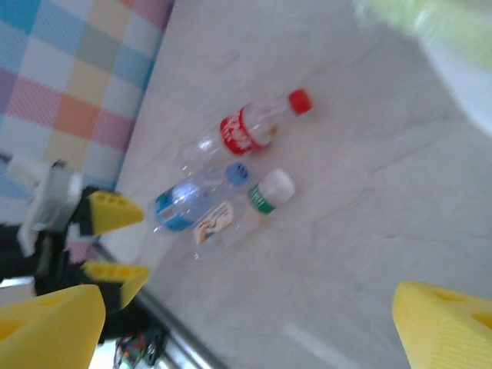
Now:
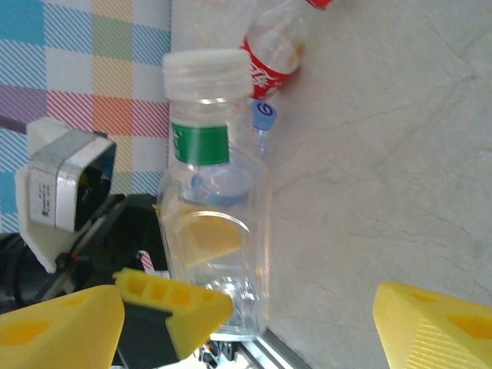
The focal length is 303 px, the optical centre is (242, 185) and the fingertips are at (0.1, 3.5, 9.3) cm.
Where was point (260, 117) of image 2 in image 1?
[237, 175]
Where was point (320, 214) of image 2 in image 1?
[263, 250]
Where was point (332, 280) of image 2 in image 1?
[263, 301]
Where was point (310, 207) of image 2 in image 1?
[257, 244]
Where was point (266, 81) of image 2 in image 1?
[248, 145]
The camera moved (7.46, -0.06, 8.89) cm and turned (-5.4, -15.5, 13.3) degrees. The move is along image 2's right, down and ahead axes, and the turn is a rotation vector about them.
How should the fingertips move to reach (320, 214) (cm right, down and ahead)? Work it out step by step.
In image 1: (263, 250)
Lens distortion: small
With the camera's turn undone = (263, 250) rotated by (5.4, 15.5, -13.3) degrees = (360, 207)
Disparity in x = 360 − 320 = 40 px
Pixels from centre = 360 − 242 = 118 px
Depth = (focal length × move right − pixels from centre × move ahead) / disparity = (303 × 7.46 − 118 × 8.89) / 40 = (2260.38 − 1049.02) / 40 = 1211.36 / 40 = 30.3 cm
Right of the camera = (x − centre x) × depth / focal length = (320 − 242) × 30.3 / 303 = 7.8 cm
Down from the camera = (y − centre y) × depth / focal length = (214 − 185) × 30.3 / 303 = 2.9 cm
From the fingertips = (right, down, depth) − fingertips = (7.8, 2.9, 30.3) − (0.1, 3.5, 9.3) = (7.7, -0.6, 21.0) cm
If I closed now, would that point be between the fingertips? no
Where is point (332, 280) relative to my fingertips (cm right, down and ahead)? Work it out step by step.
In image 1: (263, 301)
Lens distortion: small
With the camera's turn undone = (263, 301) rotated by (5.4, 15.5, -13.3) degrees = (371, 258)
Disparity in x = 371 − 332 = 39 px
Pixels from centre = 371 − 242 = 129 px
Depth = (focal length × move right − pixels from centre × move ahead) / disparity = (303 × 7.46 − 129 × 8.89) / 39 = (2260.38 − 1146.81) / 39 = 1113.57 / 39 = 28.6 cm
Right of the camera = (x − centre x) × depth / focal length = (332 − 242) × 28.6 / 303 = 8.5 cm
Down from the camera = (y − centre y) × depth / focal length = (280 − 185) × 28.6 / 303 = 9.0 cm
From the fingertips = (right, down, depth) − fingertips = (8.5, 9.0, 28.6) − (0.1, 3.5, 9.3) = (8.4, 5.5, 19.3) cm
If I closed now, would that point be between the fingertips? no
